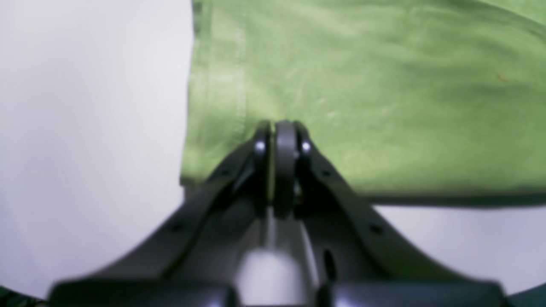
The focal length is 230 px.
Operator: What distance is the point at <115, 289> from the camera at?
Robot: 1.5 in
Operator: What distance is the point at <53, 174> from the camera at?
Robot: 5.1 in
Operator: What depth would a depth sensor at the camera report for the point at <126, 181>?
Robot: 5.1 in
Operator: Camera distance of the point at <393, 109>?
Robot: 5.3 in
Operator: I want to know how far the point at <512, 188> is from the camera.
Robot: 5.2 in
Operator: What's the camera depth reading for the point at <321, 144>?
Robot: 5.1 in
